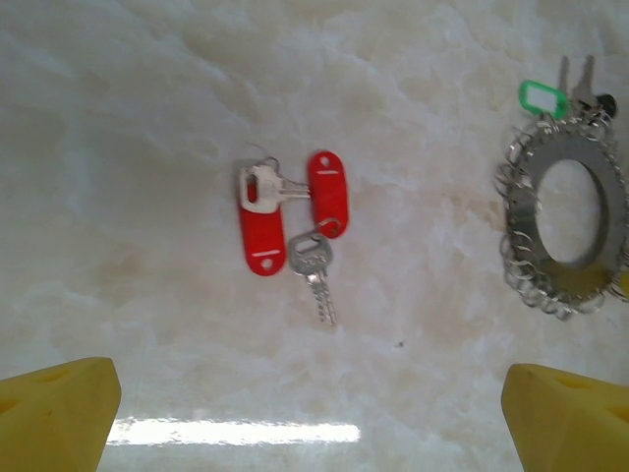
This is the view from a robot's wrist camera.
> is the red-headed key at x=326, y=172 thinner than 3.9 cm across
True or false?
True
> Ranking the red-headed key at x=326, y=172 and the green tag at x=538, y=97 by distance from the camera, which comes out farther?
The green tag
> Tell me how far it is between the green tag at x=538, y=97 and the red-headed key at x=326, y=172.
Approx. 19.5 cm
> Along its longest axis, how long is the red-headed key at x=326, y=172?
Approx. 4.9 cm
